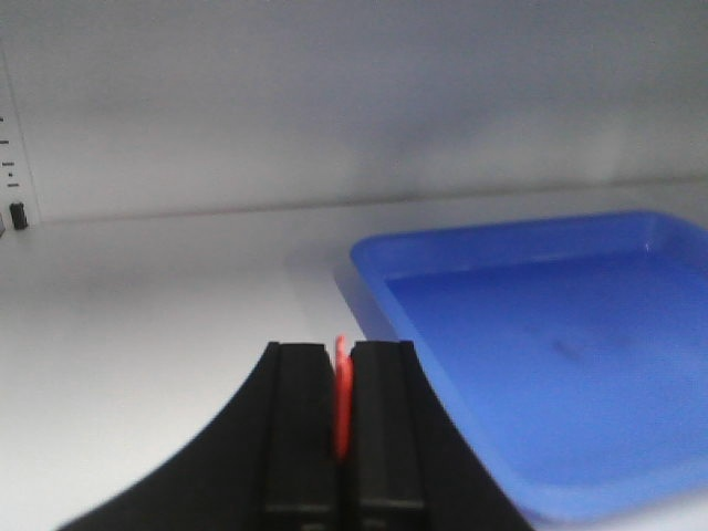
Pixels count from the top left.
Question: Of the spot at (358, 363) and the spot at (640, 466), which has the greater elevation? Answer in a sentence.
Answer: It's the spot at (358, 363).

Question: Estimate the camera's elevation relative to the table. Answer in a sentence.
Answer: The camera is at 9.1 in.

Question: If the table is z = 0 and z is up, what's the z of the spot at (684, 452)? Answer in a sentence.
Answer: Its height is 0.0 in.

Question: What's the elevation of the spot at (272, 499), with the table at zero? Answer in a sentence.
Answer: Its height is 6.6 in.

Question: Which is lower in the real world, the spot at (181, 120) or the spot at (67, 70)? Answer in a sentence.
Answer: The spot at (181, 120) is lower.

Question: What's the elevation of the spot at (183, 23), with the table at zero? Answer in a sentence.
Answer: It's 6.9 in up.

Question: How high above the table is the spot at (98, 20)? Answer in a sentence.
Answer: Its height is 6.9 in.

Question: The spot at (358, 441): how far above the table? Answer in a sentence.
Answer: Its height is 6.6 in.

